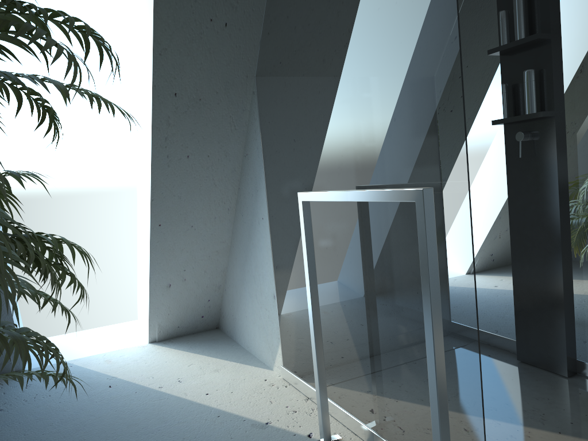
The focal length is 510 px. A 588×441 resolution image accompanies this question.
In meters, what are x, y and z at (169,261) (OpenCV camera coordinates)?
(-0.66, 0.22, 2.72)

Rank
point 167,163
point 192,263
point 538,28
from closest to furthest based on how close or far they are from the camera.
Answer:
point 538,28 < point 167,163 < point 192,263

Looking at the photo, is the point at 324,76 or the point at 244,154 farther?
the point at 244,154

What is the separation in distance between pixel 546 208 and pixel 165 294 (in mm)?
1977

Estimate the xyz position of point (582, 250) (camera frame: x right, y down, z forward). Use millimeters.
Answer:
(1143, 119, 2018)

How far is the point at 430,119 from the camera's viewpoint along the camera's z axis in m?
1.25

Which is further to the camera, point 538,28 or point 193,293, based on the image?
point 193,293

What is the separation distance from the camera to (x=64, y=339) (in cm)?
314

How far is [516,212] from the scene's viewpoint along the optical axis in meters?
2.21

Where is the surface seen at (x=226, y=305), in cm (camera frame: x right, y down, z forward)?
(-40, 50, 303)

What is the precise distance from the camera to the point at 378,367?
5.26 ft

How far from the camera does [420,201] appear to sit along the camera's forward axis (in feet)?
3.70

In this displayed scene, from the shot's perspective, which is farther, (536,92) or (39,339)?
(536,92)

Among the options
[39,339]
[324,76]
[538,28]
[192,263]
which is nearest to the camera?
[39,339]

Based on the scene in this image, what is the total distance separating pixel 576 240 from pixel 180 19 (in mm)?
1778

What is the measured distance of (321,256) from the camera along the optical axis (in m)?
1.86

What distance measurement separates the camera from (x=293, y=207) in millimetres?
2026

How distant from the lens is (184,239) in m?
2.66

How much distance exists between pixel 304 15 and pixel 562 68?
1050 mm

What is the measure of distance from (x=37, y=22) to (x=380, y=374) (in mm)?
1310

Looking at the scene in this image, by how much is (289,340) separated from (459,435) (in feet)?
3.36

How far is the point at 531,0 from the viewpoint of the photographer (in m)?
2.02

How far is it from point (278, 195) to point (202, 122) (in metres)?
0.49
